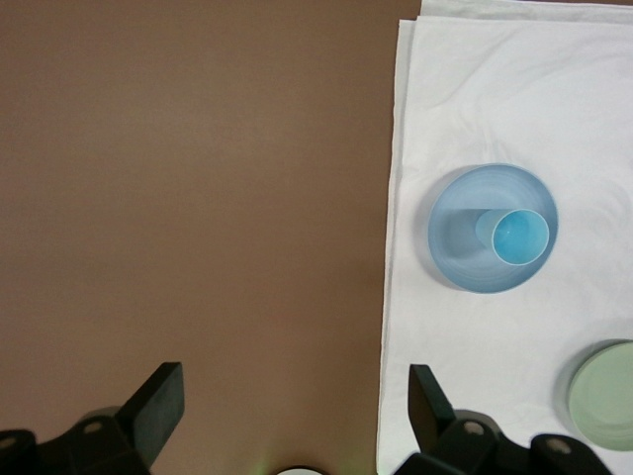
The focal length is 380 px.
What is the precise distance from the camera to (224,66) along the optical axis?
553 millimetres

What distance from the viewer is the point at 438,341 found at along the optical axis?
24.84 inches

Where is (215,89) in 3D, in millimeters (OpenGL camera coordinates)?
(-153, 223, -559)

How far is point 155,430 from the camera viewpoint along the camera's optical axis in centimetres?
12.7

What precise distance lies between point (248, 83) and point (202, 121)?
0.088m

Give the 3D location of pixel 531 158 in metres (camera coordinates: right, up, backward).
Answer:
(0.318, 0.124, -0.571)

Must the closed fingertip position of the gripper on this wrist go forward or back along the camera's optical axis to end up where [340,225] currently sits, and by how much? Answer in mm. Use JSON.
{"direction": "forward", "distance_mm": 433}

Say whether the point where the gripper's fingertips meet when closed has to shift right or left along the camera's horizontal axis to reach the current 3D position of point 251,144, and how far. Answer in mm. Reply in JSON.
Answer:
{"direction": "left", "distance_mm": 91}

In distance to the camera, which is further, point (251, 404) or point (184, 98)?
point (251, 404)

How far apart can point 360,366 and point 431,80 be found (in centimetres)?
46.2

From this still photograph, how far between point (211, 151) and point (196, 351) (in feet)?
1.081

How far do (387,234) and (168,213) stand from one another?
0.342m

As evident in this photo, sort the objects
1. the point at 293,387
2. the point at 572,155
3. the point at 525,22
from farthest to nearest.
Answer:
the point at 293,387 → the point at 572,155 → the point at 525,22

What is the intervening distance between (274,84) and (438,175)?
27.8 cm

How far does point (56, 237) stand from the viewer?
23.81 inches

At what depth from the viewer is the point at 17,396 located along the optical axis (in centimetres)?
66.1

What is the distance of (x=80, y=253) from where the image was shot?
2.002 feet

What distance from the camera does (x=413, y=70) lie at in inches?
21.62

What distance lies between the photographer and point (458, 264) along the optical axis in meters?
0.596

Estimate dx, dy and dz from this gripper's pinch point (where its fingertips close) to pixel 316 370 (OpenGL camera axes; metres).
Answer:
(0.006, -0.155, -0.483)

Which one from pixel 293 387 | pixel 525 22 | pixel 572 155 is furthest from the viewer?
pixel 293 387

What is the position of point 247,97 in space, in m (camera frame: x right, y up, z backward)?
(-0.105, 0.212, -0.561)

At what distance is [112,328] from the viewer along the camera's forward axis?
0.634 metres

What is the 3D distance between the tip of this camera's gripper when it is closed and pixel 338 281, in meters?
0.453

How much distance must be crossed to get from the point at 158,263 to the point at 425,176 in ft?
1.443
